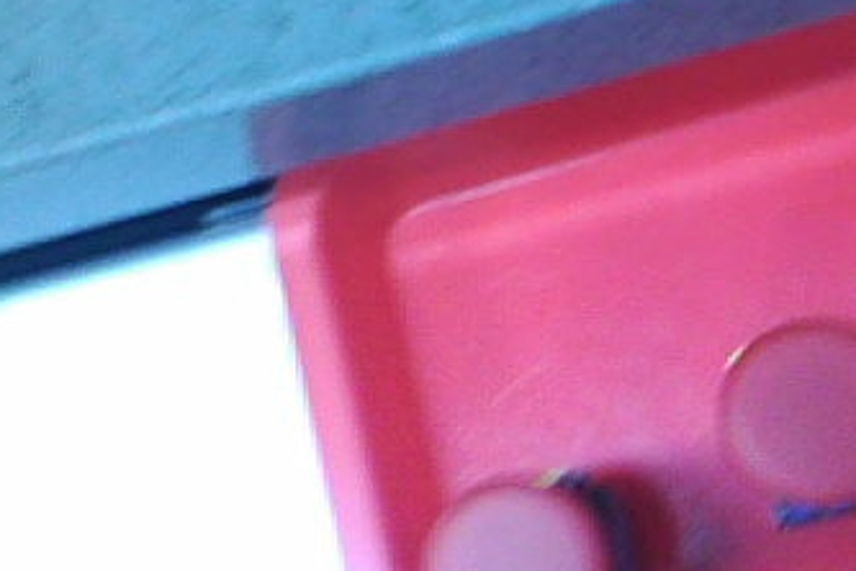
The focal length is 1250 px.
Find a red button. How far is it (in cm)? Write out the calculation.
Pixel: (818, 405)
Endpoints: (821, 325), (821, 505)
Size in pixels = 505 - 325 = 180 px
Real size ≈ 3.4 cm
Distance = focal length * real size / size in pixels = 1250 * 3.4 / 180 = 23.6 cm
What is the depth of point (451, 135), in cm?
31.1
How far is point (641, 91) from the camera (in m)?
0.31
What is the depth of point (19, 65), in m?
0.26
